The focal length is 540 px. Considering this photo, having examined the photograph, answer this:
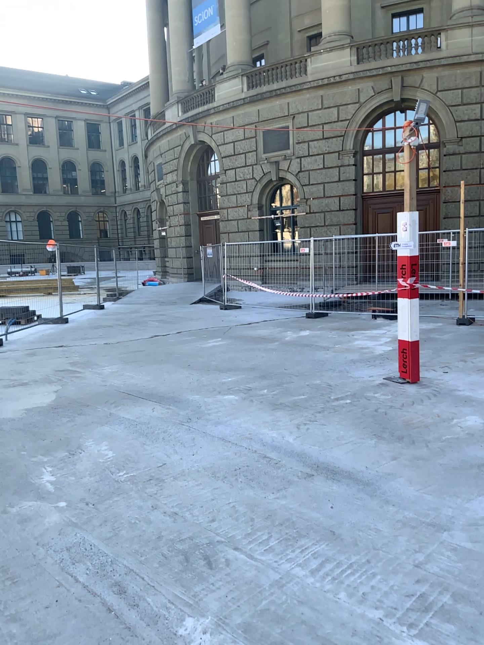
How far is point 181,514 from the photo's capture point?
3.28m

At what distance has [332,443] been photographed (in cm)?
441

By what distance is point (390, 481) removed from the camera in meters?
3.68

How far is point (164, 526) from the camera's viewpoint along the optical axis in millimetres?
3127

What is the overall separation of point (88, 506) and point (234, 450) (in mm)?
1292

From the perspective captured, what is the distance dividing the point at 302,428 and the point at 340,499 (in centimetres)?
136

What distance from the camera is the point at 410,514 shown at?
3.22 meters

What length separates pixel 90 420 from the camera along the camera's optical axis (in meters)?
4.97

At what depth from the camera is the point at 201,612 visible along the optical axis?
2375 mm

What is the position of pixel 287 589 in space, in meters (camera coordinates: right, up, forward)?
(0.22, -1.29, 2.53)

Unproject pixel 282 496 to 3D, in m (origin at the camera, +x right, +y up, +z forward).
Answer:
(0.27, -1.18, 3.49)

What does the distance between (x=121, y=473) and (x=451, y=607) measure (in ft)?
7.70

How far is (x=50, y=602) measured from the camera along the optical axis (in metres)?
2.46

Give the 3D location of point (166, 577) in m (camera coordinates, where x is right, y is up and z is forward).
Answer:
(-0.37, -1.29, 2.64)

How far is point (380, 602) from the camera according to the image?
7.97 feet
